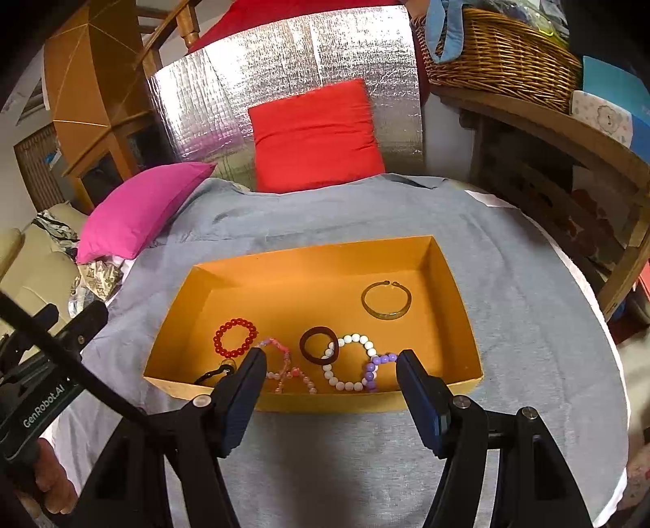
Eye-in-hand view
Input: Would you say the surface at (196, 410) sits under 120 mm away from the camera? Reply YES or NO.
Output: YES
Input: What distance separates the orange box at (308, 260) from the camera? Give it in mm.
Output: The orange box at (308, 260) sits about 346 mm away.
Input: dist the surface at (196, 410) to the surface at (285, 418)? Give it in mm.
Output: Roughly 196 mm.
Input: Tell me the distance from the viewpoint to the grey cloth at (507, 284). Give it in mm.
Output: About 295 mm from the camera.
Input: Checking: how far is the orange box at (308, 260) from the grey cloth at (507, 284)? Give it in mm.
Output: Around 293 mm, point to point.
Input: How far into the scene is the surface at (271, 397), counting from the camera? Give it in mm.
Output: 204 mm from the camera.
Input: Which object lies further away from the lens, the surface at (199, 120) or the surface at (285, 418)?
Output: Farther: the surface at (199, 120)
